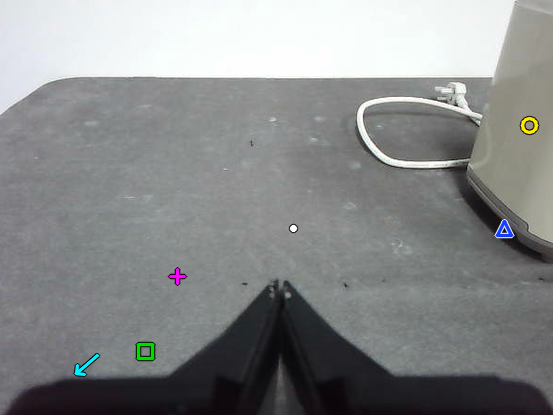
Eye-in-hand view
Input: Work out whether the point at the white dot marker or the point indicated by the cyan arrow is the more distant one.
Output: the point at the white dot marker
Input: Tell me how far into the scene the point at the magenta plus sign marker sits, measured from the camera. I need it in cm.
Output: 31.1 centimetres
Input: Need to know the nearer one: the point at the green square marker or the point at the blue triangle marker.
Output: the point at the green square marker
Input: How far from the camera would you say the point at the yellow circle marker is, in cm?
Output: 31.1 centimetres
